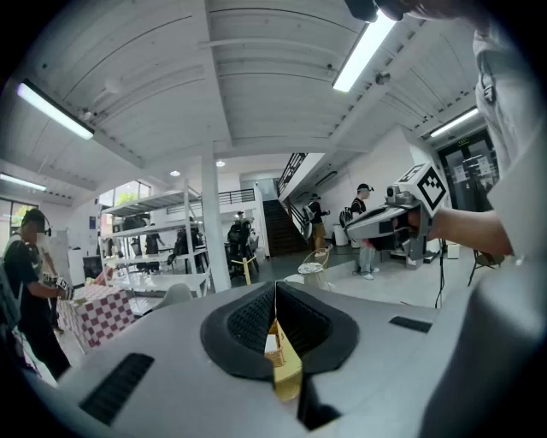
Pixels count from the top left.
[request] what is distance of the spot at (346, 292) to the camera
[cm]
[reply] Roughly 175.8 cm from the viewpoint.
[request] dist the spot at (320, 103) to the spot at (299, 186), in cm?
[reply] The distance is about 333.4 cm.
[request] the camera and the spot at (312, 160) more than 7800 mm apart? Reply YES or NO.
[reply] NO
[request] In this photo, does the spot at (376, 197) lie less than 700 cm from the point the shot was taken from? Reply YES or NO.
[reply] YES
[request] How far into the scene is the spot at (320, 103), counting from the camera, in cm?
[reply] It's roughly 149.6 cm from the lens.
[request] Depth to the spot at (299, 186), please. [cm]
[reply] It's 478.2 cm away.
